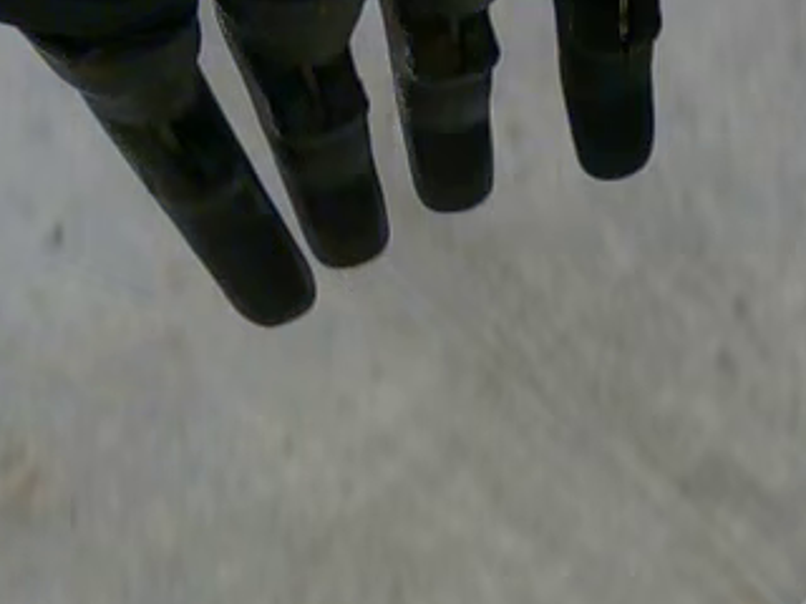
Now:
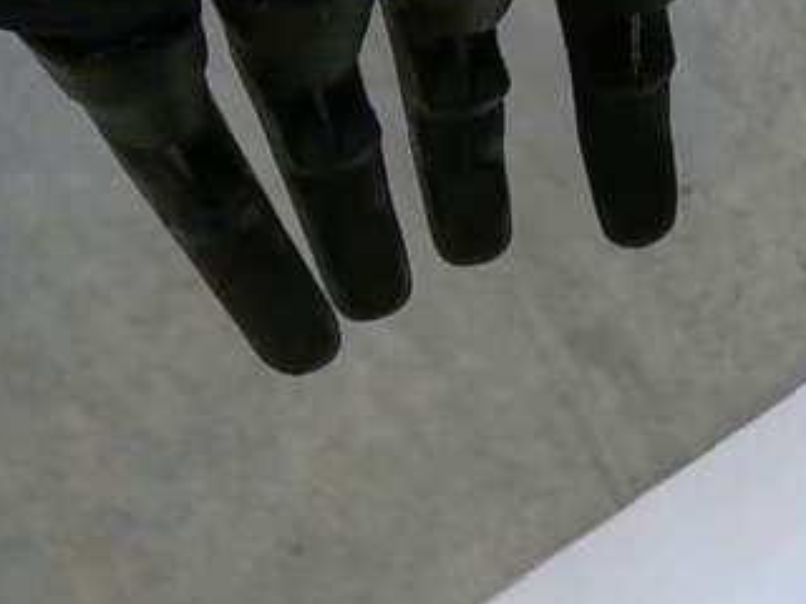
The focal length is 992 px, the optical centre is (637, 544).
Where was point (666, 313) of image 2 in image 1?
[764, 425]
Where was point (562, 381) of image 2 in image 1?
[685, 525]
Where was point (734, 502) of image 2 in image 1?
out of view
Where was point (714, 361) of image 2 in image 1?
out of view
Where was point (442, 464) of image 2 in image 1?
out of view
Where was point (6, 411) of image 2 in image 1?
out of view
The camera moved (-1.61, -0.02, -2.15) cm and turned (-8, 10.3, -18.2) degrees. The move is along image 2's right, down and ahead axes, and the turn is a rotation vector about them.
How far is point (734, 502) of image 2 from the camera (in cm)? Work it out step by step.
Match in image 1: out of view, so can't triangulate
Estimated depth ≈ 63.4 cm
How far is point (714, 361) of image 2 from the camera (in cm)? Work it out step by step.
Match in image 1: out of view, so can't triangulate
Estimated depth ≈ 71.4 cm
